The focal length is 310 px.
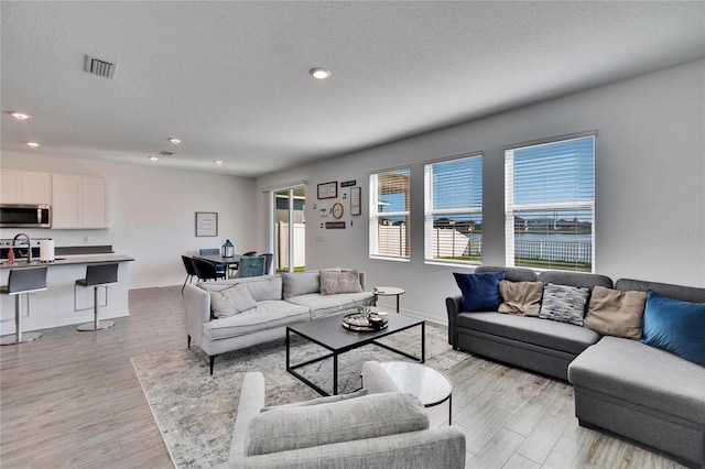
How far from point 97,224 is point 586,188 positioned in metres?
7.90

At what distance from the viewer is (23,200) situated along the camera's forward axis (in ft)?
17.7

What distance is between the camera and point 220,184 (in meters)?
8.02

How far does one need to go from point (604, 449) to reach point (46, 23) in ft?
14.6

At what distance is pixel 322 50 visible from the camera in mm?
2406

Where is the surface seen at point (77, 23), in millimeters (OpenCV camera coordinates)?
(-1815, -1393, 2076)

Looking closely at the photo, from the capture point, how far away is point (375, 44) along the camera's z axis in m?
2.35

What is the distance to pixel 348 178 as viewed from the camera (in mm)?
5734

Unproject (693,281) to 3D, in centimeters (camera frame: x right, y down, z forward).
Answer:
(287, 39, 264)

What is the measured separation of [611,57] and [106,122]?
545cm

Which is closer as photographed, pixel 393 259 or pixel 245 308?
pixel 245 308

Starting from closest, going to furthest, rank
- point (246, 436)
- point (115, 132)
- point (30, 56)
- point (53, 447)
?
point (246, 436), point (53, 447), point (30, 56), point (115, 132)

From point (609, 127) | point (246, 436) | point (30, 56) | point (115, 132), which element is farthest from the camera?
point (115, 132)

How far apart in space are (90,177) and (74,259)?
7.98 ft

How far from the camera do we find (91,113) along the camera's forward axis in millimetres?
3691

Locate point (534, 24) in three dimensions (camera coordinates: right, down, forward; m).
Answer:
(1.23, -1.42, 2.13)

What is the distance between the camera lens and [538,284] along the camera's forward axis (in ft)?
10.5

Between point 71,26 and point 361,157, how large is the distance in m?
3.97

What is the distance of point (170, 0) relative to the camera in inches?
73.4

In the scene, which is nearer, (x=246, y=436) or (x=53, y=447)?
(x=246, y=436)

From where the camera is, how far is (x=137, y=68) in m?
2.67

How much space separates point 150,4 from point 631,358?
12.6ft

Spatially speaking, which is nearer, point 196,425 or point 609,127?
point 196,425
